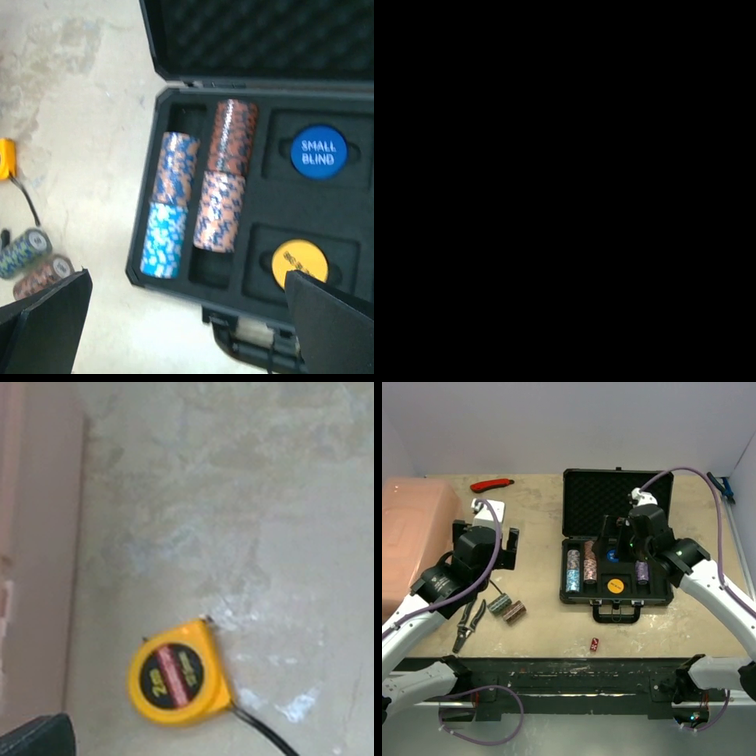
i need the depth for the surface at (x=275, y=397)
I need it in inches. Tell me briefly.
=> The depth of the surface at (x=275, y=397) is 18.6 in.
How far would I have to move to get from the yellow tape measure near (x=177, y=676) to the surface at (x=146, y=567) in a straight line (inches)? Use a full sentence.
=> As the crow flies, the yellow tape measure near (x=177, y=676) to the surface at (x=146, y=567) is 3.3 in.
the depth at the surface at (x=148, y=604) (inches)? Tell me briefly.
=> The depth of the surface at (x=148, y=604) is 17.8 in.
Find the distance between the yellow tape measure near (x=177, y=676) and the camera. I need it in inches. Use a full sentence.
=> The yellow tape measure near (x=177, y=676) sits 16.1 in from the camera.
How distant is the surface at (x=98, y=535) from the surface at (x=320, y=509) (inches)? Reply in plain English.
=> Straight-line distance, the surface at (x=320, y=509) to the surface at (x=98, y=535): 5.9 in.
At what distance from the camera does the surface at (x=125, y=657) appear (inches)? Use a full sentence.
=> The estimated depth of the surface at (x=125, y=657) from the camera is 17.5 in.
